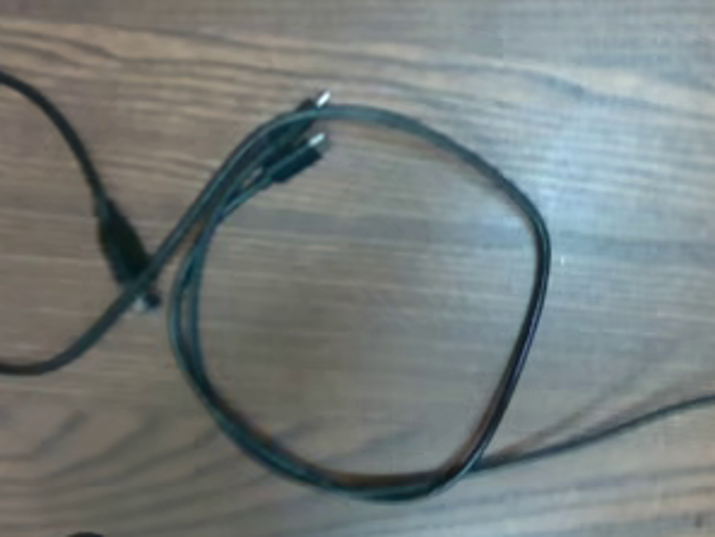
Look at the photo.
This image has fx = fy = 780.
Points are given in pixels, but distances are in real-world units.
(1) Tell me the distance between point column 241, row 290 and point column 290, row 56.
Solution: 10.1 centimeters
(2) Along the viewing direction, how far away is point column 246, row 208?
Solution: 34.7 centimeters
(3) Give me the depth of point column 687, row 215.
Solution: 32.9 centimeters
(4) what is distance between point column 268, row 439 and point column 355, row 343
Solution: 5.6 centimeters
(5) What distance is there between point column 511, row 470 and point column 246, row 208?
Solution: 16.2 centimeters
